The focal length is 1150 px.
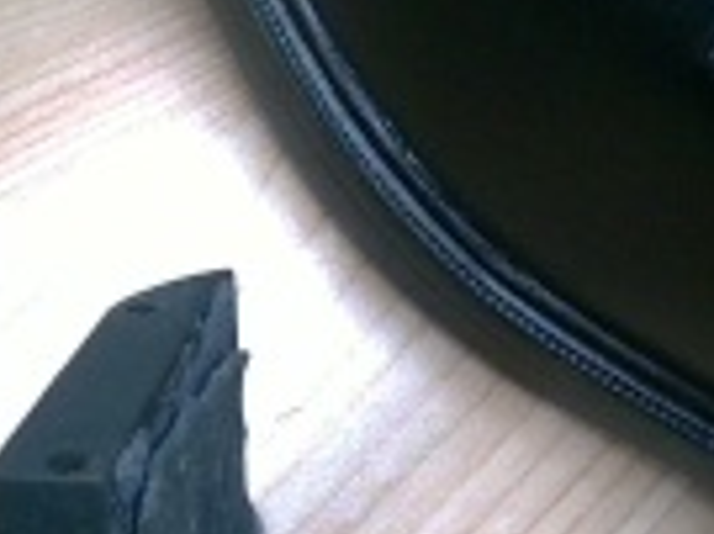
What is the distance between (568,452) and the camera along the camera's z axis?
15.5cm

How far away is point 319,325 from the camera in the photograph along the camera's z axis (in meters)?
0.155

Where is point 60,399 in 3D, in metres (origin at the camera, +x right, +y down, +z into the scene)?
(-0.021, 0.010, 0.083)

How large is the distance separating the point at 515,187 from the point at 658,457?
45 mm

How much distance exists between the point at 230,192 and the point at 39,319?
0.031 metres

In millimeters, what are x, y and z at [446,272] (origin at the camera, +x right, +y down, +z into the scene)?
(12, 1, 149)

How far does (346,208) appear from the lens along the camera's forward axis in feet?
0.535

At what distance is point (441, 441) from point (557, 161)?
4.1 cm

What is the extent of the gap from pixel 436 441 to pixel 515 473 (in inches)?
0.46

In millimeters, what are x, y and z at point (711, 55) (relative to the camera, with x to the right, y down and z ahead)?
(37, -22, 119)

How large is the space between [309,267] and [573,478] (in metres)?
0.046

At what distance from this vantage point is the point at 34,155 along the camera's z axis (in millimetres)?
157

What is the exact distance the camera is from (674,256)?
13.1 cm

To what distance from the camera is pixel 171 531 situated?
0.269ft

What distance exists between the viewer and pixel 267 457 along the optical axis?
14.6 centimetres

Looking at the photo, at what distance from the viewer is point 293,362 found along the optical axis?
15.2 centimetres

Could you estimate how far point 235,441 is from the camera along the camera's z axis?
100 mm
